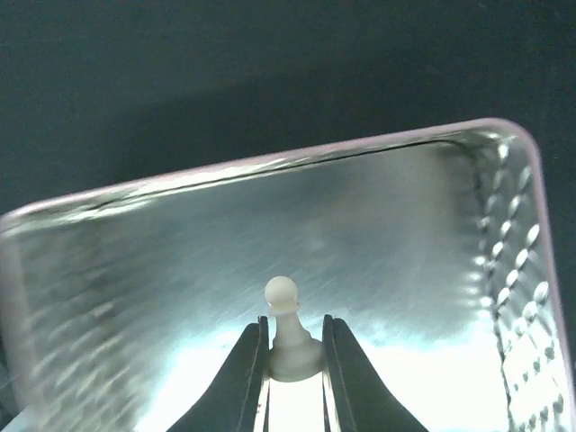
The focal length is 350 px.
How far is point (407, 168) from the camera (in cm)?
14.0
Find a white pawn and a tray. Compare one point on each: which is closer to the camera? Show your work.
White pawn: at (294, 353), depth ≈ 8.3 cm
Tray: at (410, 236), depth ≈ 14.3 cm
Comparison: 8.3 < 14.3
Closer: white pawn
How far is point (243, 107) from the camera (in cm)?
15.1
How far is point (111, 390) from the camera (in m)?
0.160
